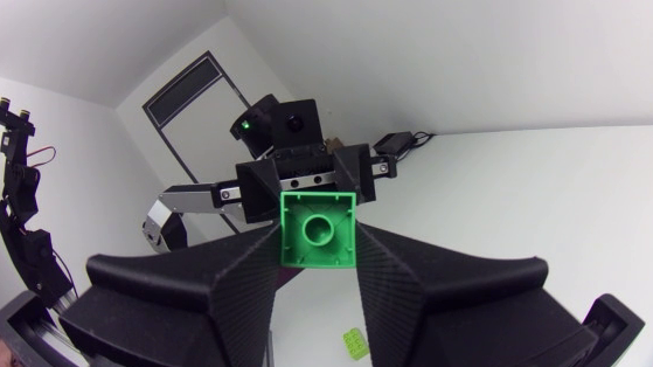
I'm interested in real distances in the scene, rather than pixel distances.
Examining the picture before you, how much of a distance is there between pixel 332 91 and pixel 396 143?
2.521 feet

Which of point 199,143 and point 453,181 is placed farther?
point 199,143

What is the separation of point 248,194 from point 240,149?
9.251 feet

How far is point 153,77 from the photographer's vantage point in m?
2.53

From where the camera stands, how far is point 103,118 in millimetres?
2030

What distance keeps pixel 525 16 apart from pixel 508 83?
211mm

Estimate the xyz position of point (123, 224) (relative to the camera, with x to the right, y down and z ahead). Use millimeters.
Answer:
(-1512, 351, 1550)

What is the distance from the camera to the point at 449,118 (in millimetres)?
894

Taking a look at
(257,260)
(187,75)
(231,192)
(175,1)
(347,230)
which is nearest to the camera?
(257,260)

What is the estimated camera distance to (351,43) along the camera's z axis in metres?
1.08

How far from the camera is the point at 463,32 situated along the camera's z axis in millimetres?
553

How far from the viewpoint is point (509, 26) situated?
419 mm

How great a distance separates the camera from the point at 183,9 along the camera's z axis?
188.7cm

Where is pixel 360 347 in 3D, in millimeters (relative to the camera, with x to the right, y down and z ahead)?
(59, 285, 395)

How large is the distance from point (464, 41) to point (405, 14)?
21.5 centimetres

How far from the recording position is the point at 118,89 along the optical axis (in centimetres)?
216.3

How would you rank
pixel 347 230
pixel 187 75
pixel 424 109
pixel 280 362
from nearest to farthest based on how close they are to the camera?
pixel 347 230, pixel 280 362, pixel 424 109, pixel 187 75

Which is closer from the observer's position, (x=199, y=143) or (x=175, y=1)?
(x=175, y=1)

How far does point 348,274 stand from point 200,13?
9.272 feet

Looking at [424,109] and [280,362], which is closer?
[280,362]

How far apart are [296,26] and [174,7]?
1.45m

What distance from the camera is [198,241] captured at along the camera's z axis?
257.0cm

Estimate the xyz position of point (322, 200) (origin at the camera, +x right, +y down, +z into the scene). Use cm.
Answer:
(-0.1, 0.7, 11.3)
